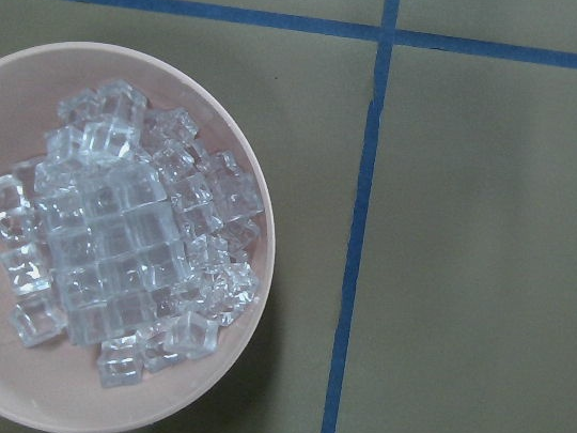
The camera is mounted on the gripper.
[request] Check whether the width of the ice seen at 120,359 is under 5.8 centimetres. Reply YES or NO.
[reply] YES
